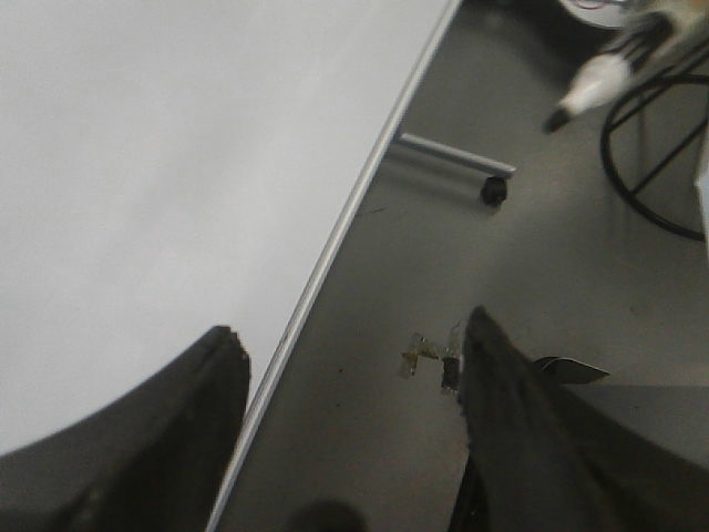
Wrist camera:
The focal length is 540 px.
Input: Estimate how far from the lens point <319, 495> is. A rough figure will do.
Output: 100 centimeters
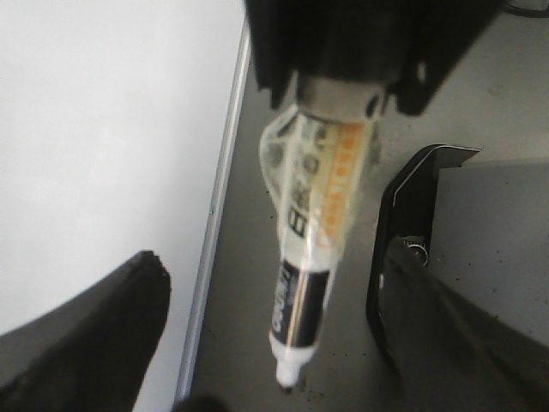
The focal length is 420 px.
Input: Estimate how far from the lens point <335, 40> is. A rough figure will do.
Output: 7 centimeters
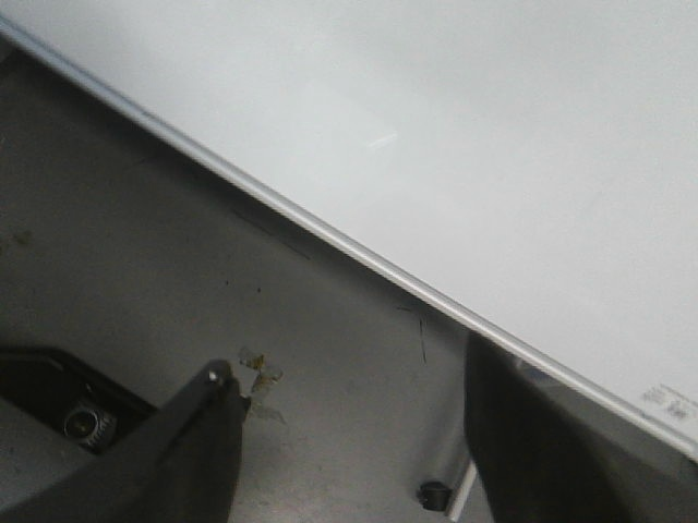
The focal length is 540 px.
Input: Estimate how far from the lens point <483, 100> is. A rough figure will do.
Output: 37 centimeters
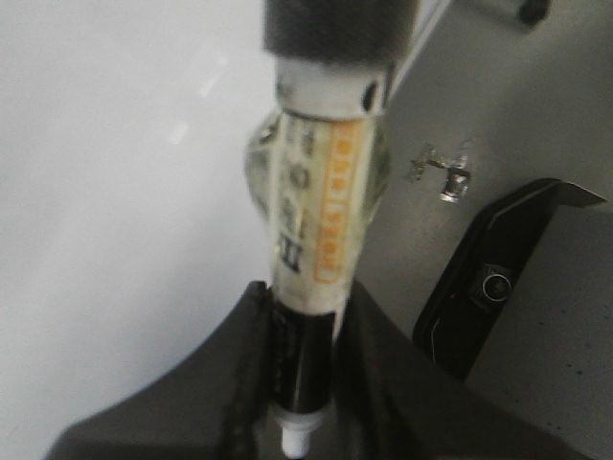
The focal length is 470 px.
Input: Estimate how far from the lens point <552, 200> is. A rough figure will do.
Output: 89 centimeters
